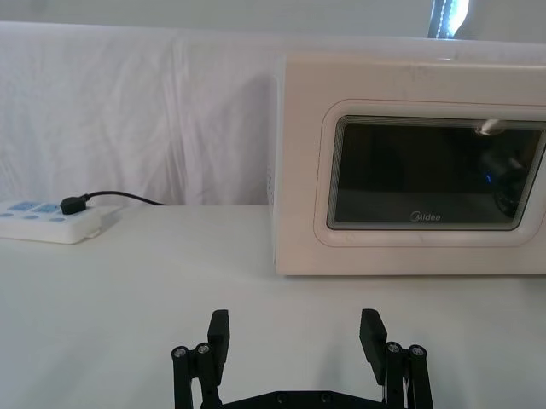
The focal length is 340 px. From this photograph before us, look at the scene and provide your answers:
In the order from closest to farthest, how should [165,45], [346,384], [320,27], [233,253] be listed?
1. [346,384]
2. [233,253]
3. [165,45]
4. [320,27]

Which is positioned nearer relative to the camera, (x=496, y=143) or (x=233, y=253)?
(x=496, y=143)

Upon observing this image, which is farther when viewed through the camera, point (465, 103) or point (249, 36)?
point (249, 36)

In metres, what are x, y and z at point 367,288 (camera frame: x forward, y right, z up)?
(0.395, 0.106, -0.098)

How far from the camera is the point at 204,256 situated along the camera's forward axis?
451 mm

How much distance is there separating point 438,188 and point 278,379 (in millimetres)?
260

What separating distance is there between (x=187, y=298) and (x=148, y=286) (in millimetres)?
52

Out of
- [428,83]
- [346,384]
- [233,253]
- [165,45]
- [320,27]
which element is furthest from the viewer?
[320,27]

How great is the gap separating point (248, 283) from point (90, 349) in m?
0.17

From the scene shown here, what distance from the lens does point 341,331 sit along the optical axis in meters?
0.33

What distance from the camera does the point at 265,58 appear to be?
23.74 inches

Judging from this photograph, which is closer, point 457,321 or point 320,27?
point 457,321

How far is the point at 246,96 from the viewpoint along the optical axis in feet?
2.05

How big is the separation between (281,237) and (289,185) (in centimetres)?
6.3

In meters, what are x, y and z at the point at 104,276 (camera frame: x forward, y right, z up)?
(0.398, -0.203, -0.085)

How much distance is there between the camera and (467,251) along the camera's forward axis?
1.319 ft

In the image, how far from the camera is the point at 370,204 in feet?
1.24

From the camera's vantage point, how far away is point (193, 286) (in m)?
0.39

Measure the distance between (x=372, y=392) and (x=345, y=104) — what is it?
9.93 inches

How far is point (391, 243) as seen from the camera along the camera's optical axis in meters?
0.39

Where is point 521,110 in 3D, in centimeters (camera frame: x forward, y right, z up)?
(33.5, 24.5, 9.4)

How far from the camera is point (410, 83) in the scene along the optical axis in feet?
1.05

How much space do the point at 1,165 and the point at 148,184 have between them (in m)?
0.27
